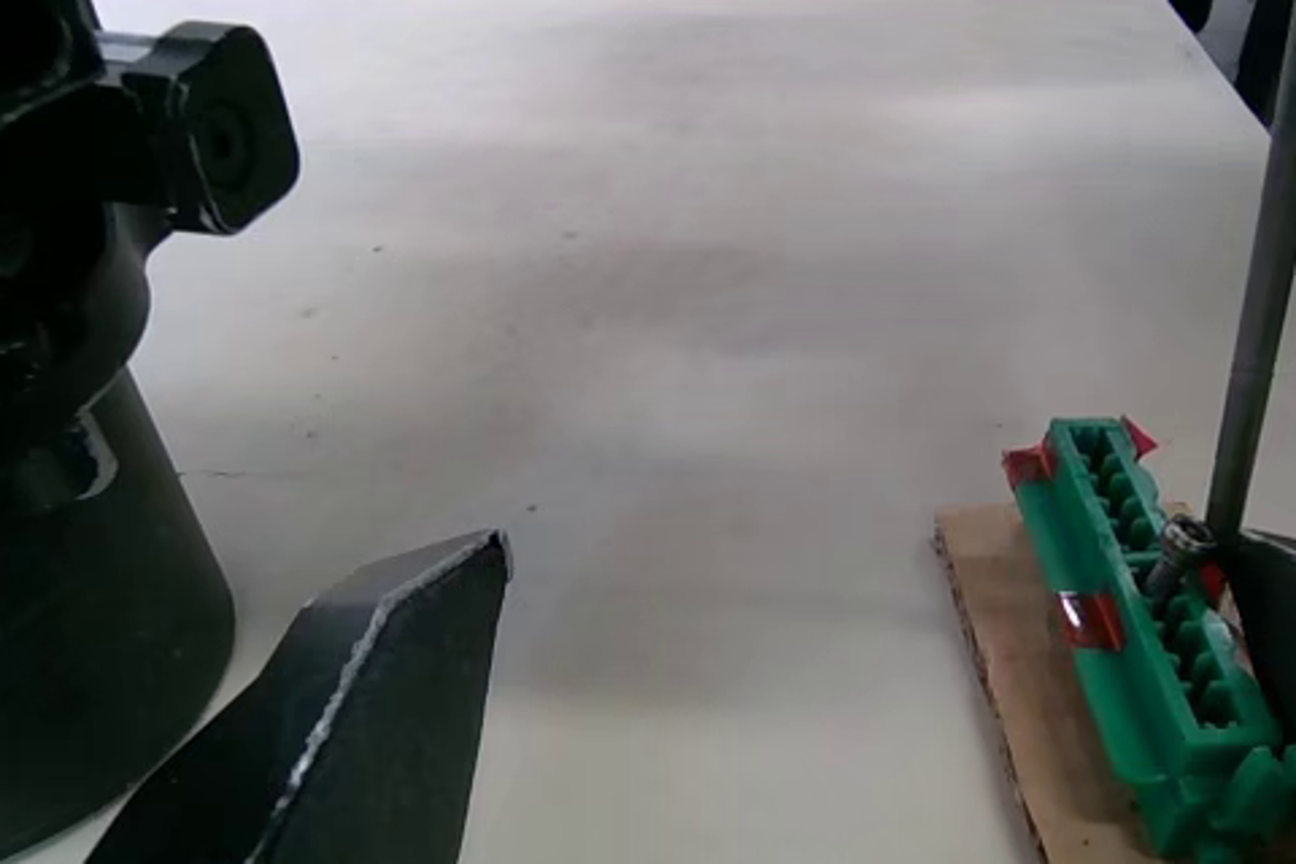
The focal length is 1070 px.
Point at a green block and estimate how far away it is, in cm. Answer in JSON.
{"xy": [1192, 733], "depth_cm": 8.7}
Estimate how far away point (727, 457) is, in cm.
13.5
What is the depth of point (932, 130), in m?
0.216
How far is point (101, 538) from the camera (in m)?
0.087
